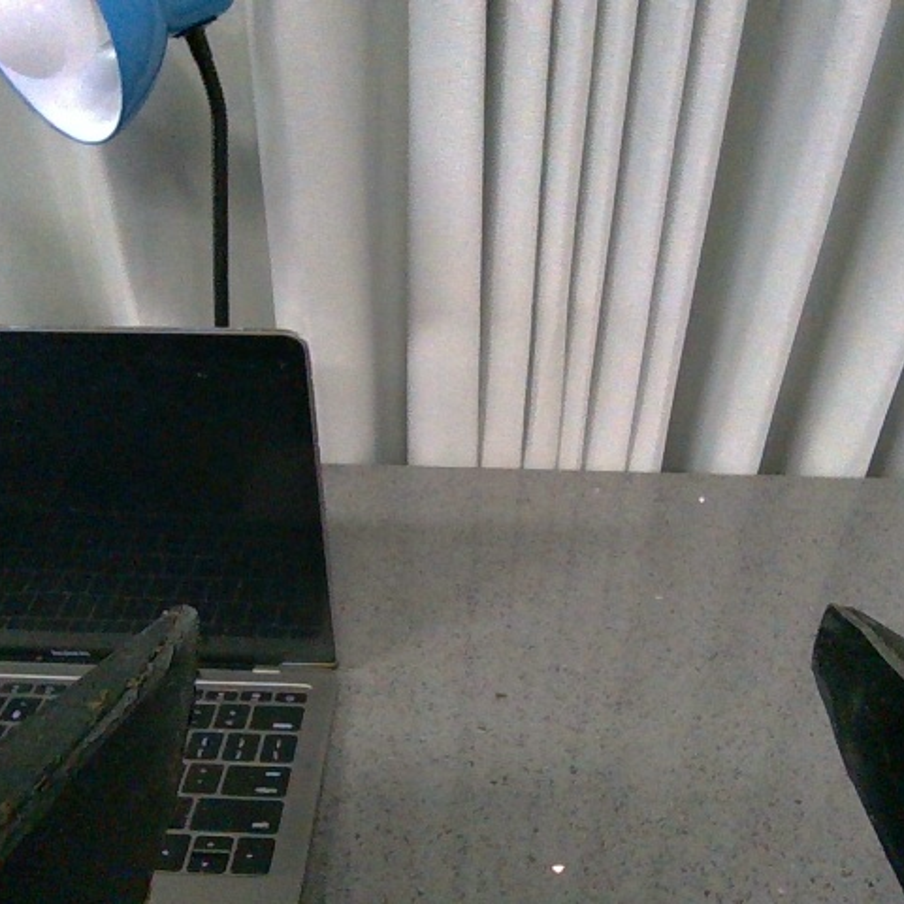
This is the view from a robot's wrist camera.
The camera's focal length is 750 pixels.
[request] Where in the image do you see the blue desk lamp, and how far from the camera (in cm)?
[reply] (85,57), 35.3 cm
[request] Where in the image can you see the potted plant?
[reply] Not in frame
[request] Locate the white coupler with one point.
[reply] Not visible
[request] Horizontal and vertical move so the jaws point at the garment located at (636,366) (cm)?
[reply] Garment not found
